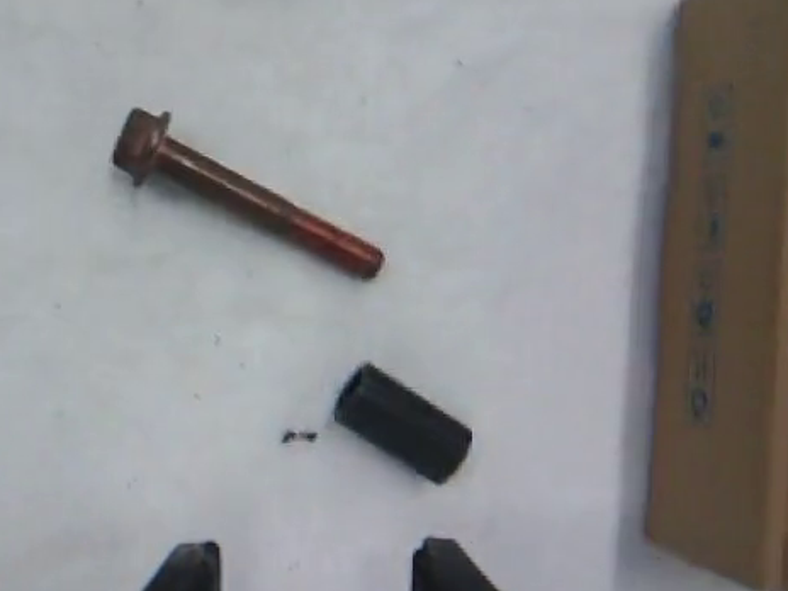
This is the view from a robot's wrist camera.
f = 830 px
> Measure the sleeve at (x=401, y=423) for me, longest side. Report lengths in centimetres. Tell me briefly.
The real-world length of the sleeve at (x=401, y=423) comes to approximately 3.7 centimetres.
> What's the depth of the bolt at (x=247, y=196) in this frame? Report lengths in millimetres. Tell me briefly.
In this image, the depth of the bolt at (x=247, y=196) is roughly 212 millimetres.
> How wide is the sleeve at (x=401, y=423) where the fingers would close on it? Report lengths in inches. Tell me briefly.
To grasp the sleeve at (x=401, y=423), the gripper must open about 0.7 inches.
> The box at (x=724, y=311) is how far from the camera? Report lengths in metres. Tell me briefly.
The distance between the lens and the box at (x=724, y=311) is 0.207 metres.
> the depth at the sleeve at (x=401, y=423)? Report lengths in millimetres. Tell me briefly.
From where the picture was taken, the sleeve at (x=401, y=423) is about 217 millimetres away.
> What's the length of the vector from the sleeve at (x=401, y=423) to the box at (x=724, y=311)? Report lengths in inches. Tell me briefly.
The box at (x=724, y=311) lies at a distance from the sleeve at (x=401, y=423) of about 3.3 inches.
